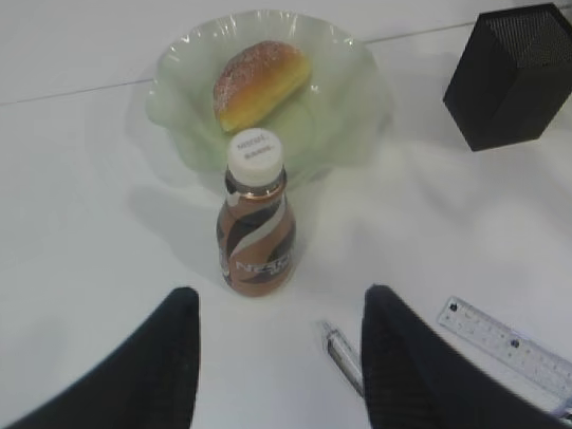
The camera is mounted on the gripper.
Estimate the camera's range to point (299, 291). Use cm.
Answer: 42.5 cm
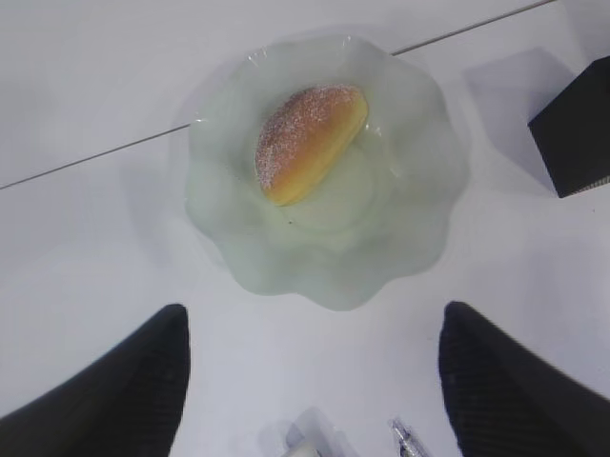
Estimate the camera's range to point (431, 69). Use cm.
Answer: 42.8 cm
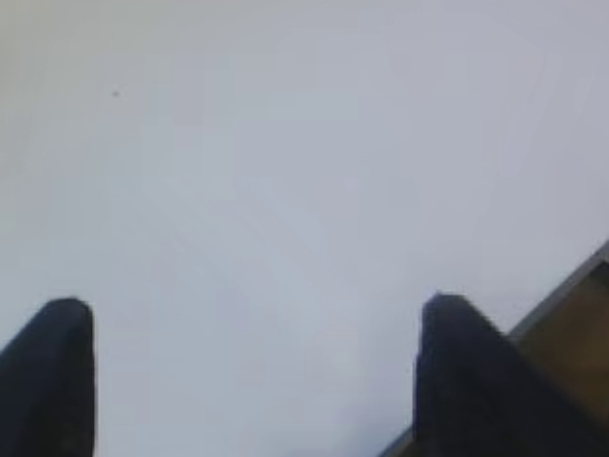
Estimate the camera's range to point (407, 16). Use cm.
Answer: 55.1 cm
